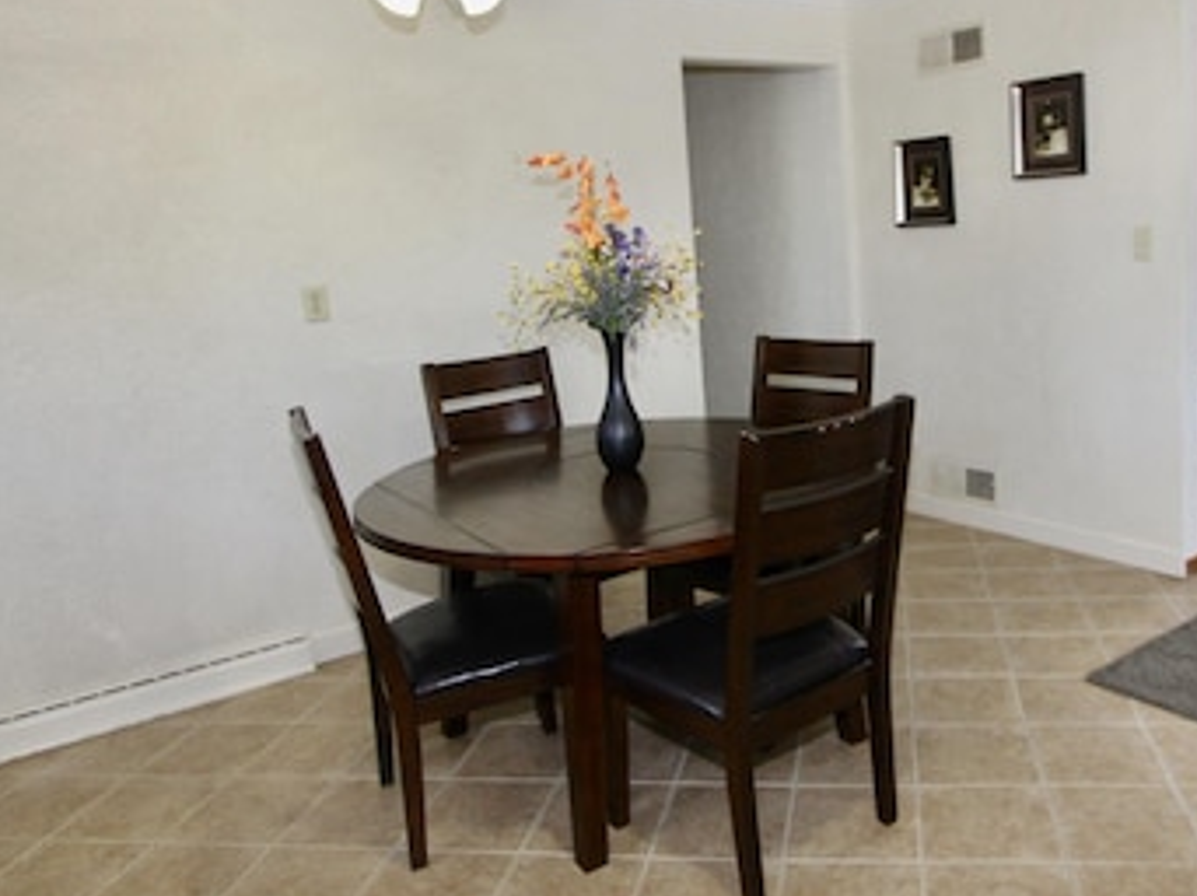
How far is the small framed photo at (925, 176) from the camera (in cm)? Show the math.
Edges: (925, 136), (925, 226)
Real size ≈ 37.2 cm
Apparent size = 226 - 136 = 90 px
Focal length ≈ 1100 px
Depth = focal length × real size / apparent size = 1100 × 37.2 / 90 = 454.7 cm
